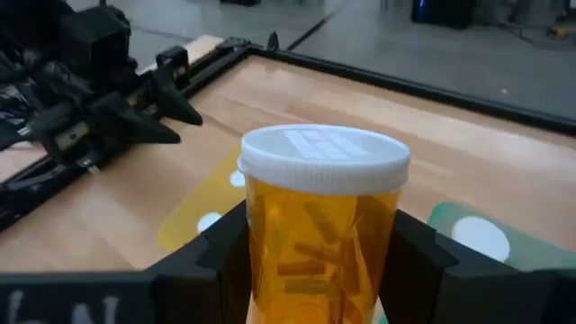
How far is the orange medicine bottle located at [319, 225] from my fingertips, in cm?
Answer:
Estimated at 3.2 centimeters.
